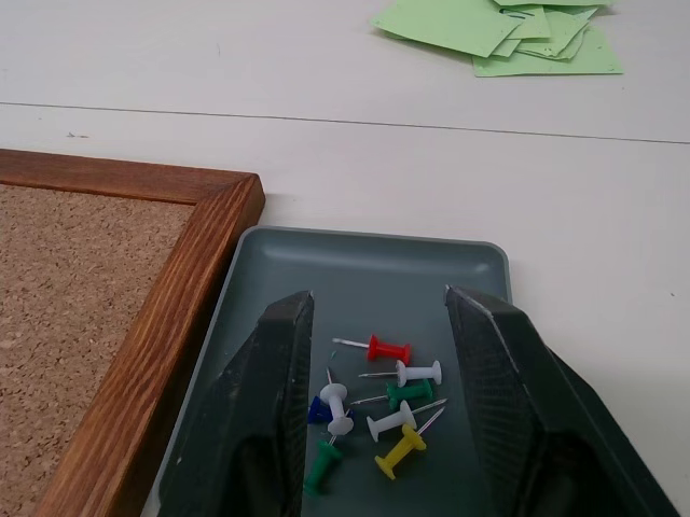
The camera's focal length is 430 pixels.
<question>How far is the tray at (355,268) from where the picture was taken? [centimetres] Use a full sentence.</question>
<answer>Measured from the camera, the tray at (355,268) is 15.9 cm away.</answer>
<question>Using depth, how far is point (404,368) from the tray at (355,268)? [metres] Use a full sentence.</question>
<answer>Measured in 3D, the distance from point (404,368) to the tray at (355,268) is 0.042 m.</answer>
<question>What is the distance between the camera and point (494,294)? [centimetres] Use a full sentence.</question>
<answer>Point (494,294) has a depth from the camera of 14.6 cm.</answer>
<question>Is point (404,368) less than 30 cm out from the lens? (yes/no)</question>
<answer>yes</answer>
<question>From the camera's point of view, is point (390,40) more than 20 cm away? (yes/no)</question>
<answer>yes</answer>
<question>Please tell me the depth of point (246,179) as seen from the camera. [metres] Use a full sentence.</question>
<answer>Relative to the camera, point (246,179) sits at a depth of 0.167 m.</answer>
